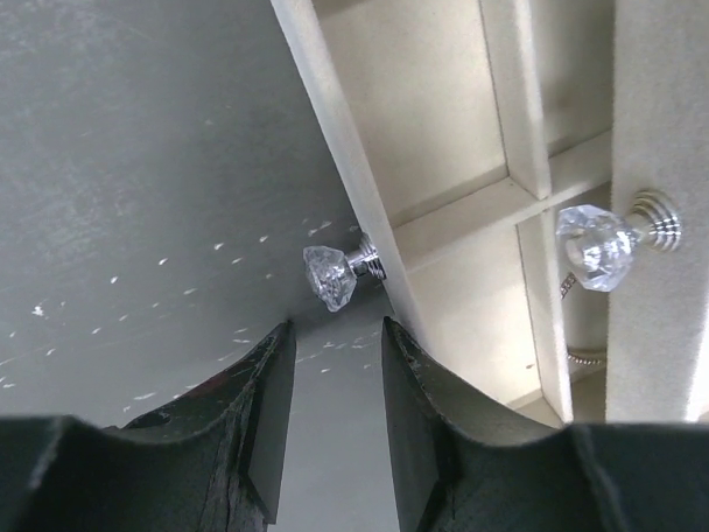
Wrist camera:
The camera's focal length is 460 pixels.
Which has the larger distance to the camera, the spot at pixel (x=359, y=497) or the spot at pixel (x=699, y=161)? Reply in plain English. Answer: It's the spot at pixel (x=359, y=497).
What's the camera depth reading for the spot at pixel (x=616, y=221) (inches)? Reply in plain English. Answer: The depth is 3.6 in.
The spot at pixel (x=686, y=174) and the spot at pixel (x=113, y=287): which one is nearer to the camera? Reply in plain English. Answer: The nearer one is the spot at pixel (x=686, y=174).
